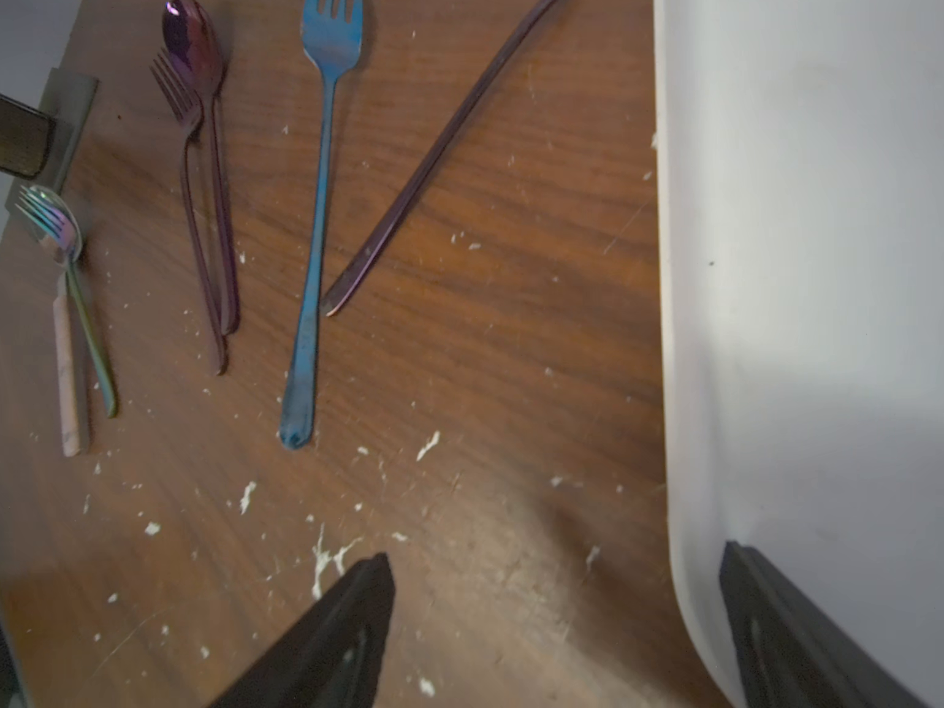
From the fingertips, how would one move along the gripper's axes to arrive at the blue fork @ [333, 35], in m?
0.097 m to the left, 0.123 m up and 0.173 m forward
